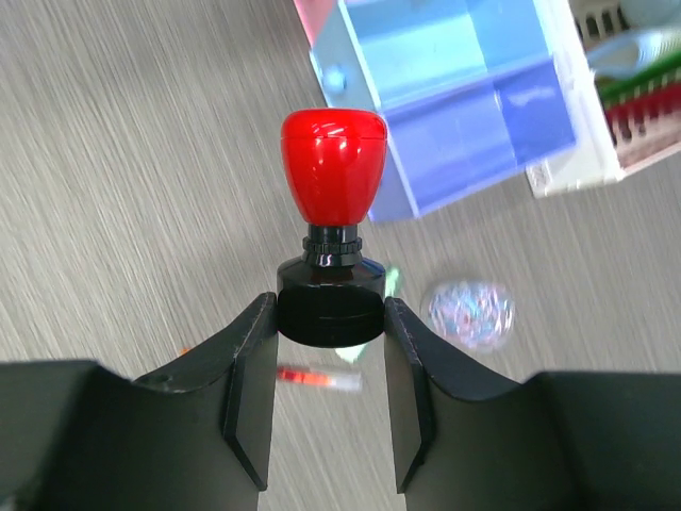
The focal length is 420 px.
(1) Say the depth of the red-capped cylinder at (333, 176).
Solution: 5.1 in.
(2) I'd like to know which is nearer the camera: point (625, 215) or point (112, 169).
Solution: Point (112, 169).
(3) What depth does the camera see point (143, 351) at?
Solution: 11.6 in.
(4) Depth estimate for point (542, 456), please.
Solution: 1.6 in.
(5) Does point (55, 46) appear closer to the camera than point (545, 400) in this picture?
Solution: No.
